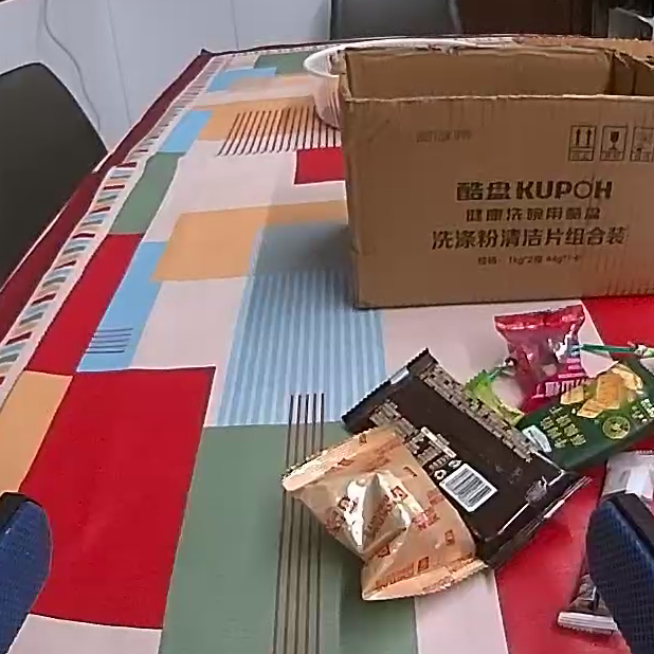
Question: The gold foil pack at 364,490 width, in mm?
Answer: 47

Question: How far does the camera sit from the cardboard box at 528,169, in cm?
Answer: 37.3

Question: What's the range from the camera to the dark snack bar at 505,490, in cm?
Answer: 27.9

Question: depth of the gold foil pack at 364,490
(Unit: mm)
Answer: 268

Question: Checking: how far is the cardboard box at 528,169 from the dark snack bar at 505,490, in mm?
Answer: 196

